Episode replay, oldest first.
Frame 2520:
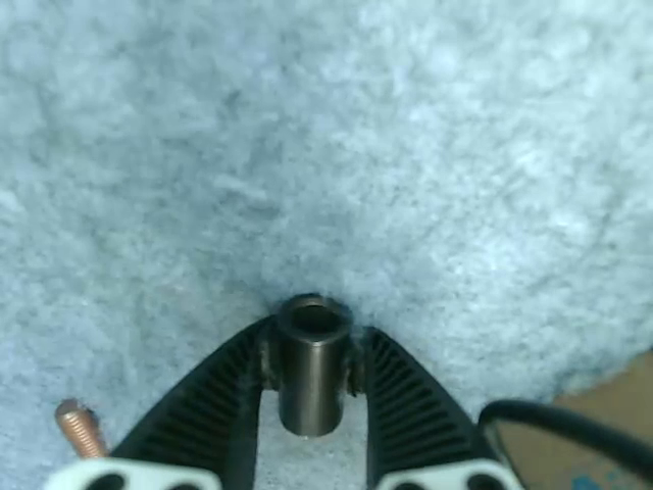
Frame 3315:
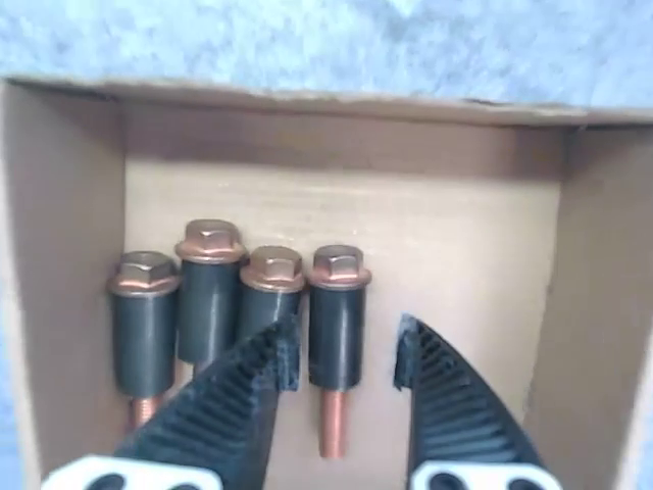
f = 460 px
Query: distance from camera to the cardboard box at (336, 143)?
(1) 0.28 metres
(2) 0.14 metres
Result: (2)
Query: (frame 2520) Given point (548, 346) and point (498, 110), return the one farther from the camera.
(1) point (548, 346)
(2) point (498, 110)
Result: (1)
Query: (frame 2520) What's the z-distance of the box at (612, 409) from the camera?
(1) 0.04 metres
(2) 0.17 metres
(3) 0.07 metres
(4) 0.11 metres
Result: (4)
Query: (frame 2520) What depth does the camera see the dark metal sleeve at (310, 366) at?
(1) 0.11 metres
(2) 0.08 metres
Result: (1)
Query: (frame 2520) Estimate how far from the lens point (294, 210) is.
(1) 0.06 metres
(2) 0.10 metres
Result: (2)
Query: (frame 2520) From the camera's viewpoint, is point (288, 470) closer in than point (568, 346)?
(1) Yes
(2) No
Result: (2)
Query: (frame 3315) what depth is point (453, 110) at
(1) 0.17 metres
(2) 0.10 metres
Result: (2)
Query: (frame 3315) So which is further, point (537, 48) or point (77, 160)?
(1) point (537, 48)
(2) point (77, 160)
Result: (1)
